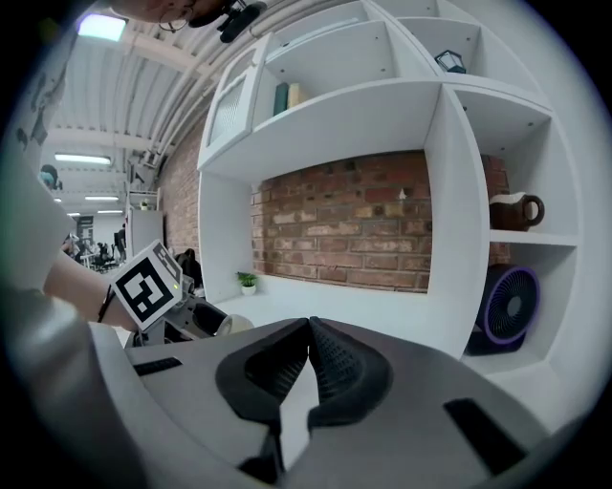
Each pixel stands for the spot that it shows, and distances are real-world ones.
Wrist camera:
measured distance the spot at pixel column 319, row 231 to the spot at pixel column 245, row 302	42 cm
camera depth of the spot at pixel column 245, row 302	54 cm
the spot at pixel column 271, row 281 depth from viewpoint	61 cm
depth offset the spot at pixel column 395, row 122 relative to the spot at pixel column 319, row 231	-34 cm
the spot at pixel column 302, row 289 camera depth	54 cm
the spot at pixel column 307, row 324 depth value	10 cm
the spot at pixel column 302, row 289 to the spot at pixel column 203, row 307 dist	37 cm
